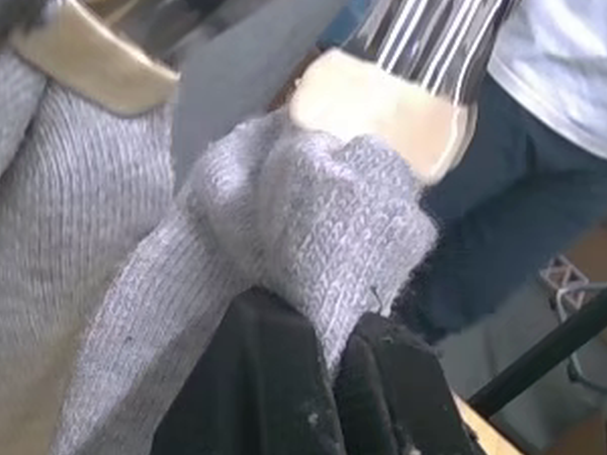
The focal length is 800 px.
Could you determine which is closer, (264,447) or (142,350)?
(264,447)

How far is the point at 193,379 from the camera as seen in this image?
0.076 metres

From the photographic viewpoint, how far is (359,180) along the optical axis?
0.089 meters

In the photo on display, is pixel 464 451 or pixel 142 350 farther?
pixel 142 350

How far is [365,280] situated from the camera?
0.282 feet

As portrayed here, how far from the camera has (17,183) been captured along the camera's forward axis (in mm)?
101

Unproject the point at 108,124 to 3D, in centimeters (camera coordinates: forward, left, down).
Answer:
(10.4, 2.6, -1.3)

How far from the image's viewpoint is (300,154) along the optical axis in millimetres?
93

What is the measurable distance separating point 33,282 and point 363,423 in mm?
59

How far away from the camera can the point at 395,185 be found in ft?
0.296

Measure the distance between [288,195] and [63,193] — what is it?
3.3 cm

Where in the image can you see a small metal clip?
[387, 21]

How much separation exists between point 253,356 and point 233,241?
3.0 cm

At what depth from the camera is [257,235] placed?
9.6 centimetres

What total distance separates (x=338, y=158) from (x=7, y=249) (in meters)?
0.048

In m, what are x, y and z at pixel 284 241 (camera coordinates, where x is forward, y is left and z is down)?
(0.089, 0.002, 0.002)

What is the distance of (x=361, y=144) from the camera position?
0.092 metres
